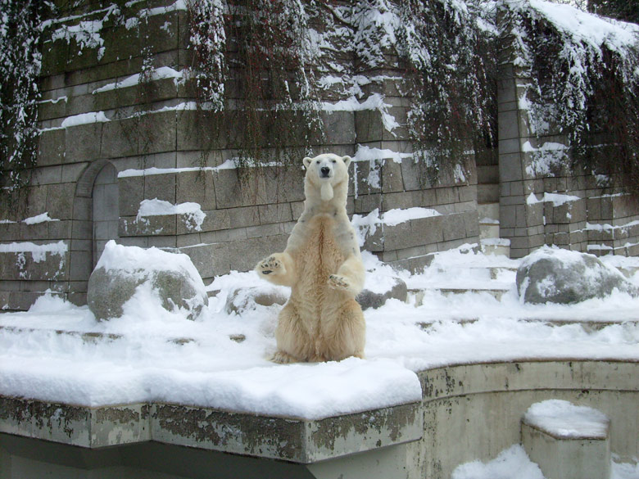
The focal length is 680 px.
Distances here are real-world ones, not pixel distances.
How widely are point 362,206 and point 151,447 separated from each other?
164 inches

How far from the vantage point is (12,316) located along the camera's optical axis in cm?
629

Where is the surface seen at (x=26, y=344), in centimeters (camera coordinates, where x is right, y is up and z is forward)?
(-220, -79, 514)

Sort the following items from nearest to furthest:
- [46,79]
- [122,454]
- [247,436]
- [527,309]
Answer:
[247,436] → [122,454] → [527,309] → [46,79]

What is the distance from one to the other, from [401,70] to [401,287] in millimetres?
2784

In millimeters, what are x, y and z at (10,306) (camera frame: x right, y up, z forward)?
(-3369, -732, 7445)

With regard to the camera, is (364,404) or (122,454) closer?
(364,404)

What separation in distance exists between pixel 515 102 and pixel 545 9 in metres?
1.41

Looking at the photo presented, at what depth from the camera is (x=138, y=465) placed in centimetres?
417

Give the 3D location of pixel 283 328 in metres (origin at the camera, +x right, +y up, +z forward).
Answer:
(-0.24, -0.58, 4.41)

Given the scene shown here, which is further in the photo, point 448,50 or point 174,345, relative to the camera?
point 448,50

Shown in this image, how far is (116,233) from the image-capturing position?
704cm

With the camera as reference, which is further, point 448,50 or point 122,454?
point 448,50

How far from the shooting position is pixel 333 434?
341cm

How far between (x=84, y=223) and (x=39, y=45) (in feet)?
6.52

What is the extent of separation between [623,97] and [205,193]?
6.25 meters

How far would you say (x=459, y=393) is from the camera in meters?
4.45

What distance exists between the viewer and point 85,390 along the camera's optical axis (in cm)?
373

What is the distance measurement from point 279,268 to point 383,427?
1.17 metres

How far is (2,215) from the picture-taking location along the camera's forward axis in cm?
758

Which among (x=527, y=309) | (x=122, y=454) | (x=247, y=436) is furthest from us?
(x=527, y=309)

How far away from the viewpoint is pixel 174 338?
4547 millimetres

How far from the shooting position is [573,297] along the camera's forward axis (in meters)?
5.93
